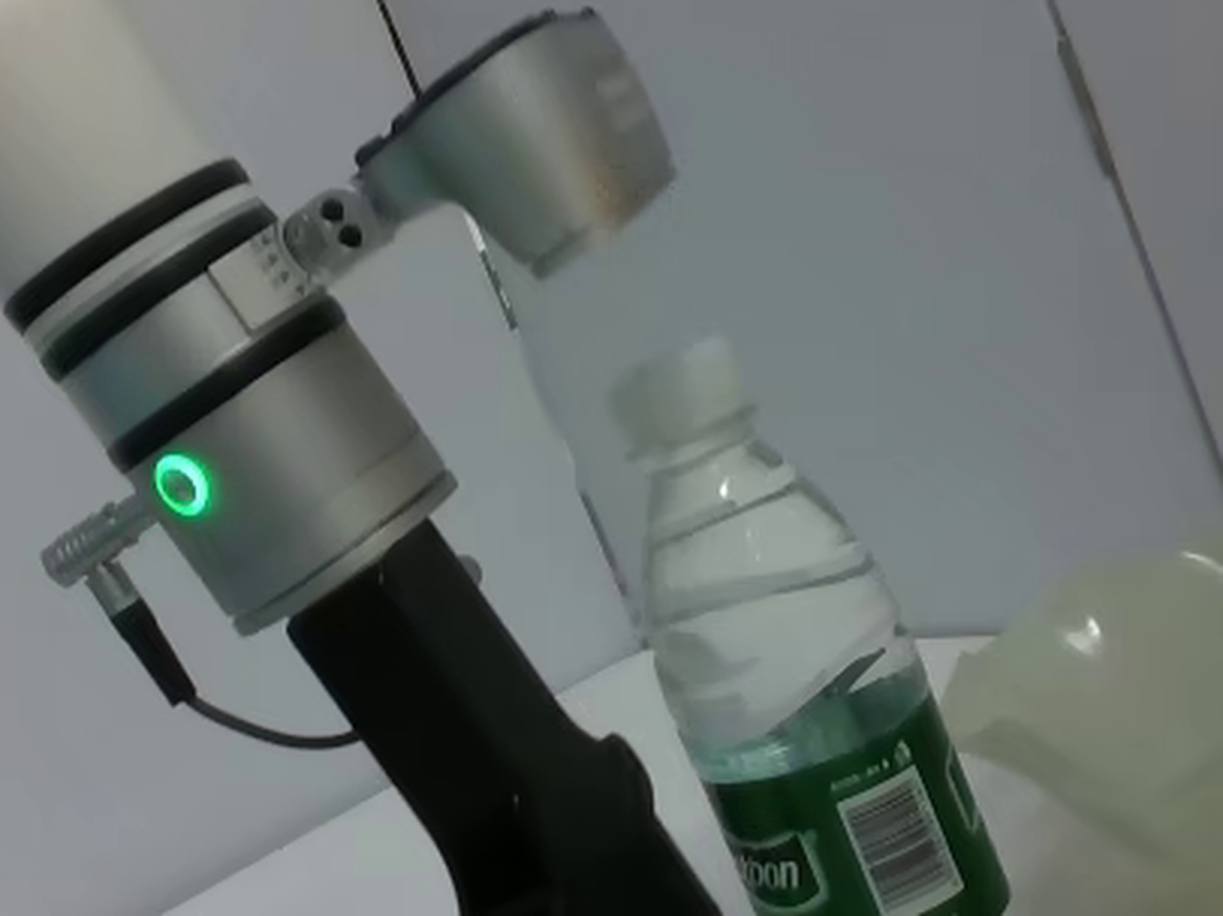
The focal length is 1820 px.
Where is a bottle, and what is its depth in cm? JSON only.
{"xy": [805, 712], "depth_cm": 40.7}
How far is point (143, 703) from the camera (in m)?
0.851
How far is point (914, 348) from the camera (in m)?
0.709
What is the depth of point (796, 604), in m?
0.406
